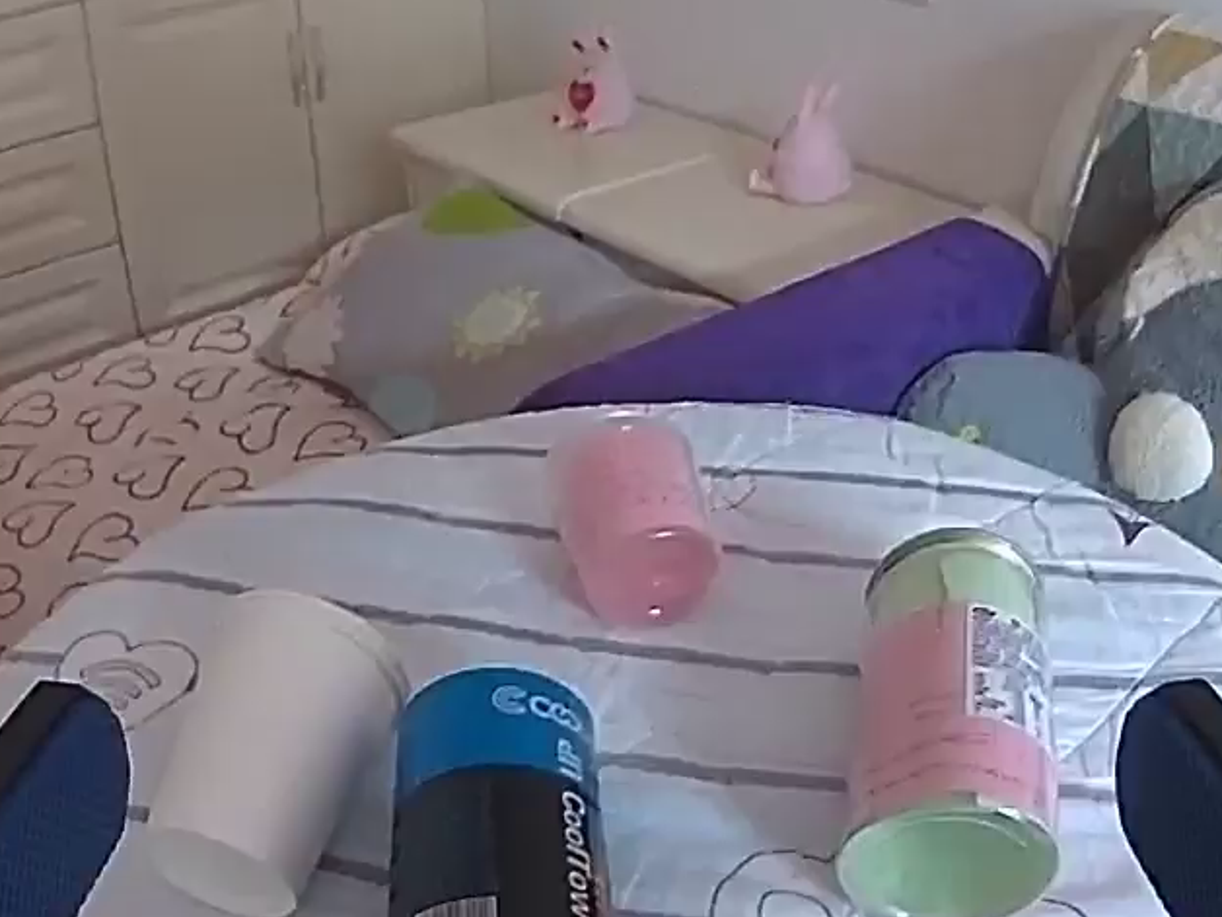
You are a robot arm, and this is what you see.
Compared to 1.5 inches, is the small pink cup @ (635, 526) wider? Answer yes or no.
Yes.
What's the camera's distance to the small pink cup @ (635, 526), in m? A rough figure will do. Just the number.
0.45
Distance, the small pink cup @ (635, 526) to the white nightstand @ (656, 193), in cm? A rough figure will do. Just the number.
119
